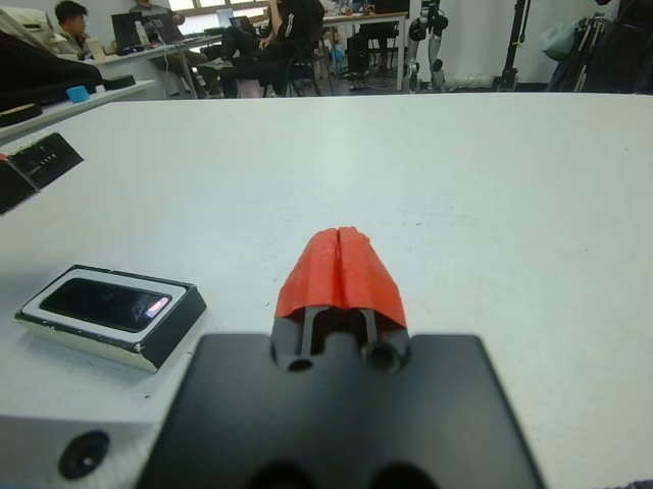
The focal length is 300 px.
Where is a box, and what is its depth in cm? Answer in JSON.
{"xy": [144, 346], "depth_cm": 15.6}
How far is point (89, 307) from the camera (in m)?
0.179
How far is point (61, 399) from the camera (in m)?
0.156
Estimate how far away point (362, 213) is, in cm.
26.9
